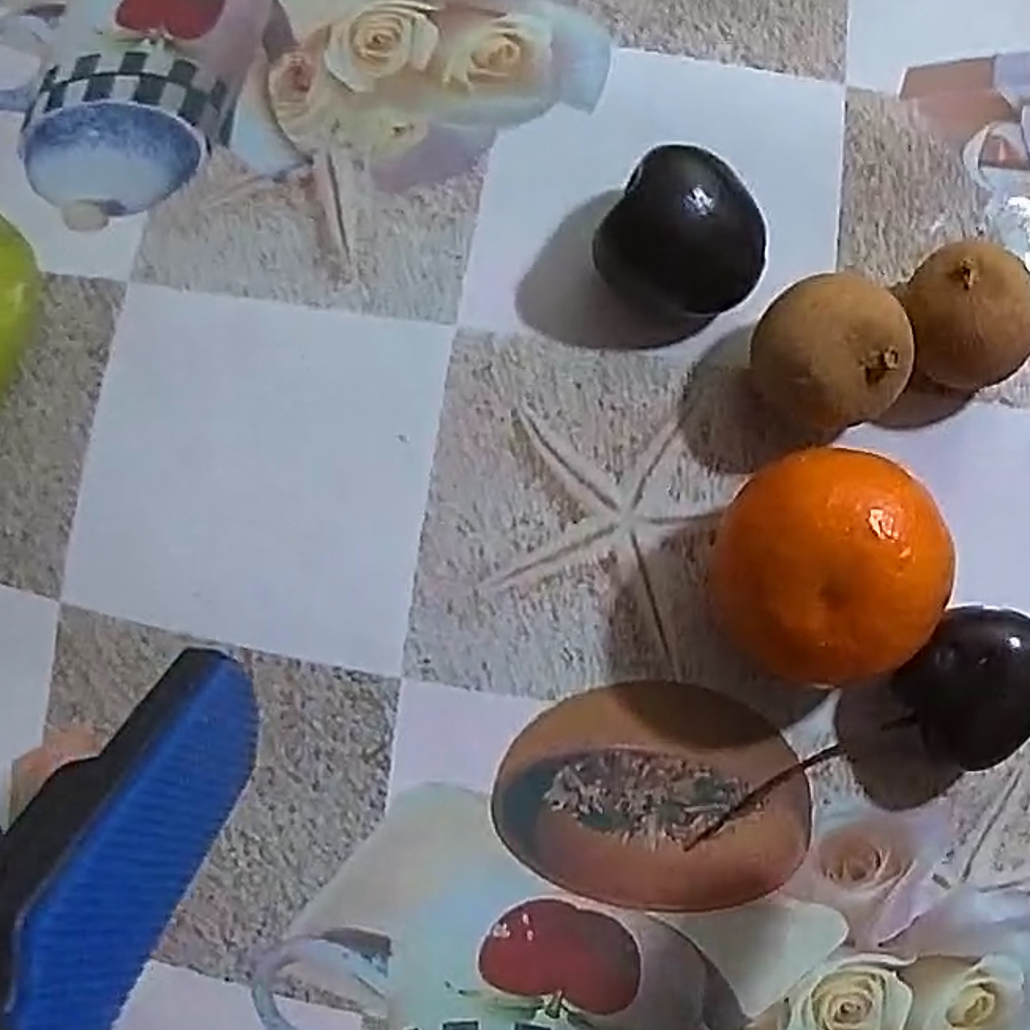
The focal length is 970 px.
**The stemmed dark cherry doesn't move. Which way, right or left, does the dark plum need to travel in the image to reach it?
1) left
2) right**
2

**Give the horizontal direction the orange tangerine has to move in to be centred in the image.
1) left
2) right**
1

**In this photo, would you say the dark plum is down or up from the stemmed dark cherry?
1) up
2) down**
1

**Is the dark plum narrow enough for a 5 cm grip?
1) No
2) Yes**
2

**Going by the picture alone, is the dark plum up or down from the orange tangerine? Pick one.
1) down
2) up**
2

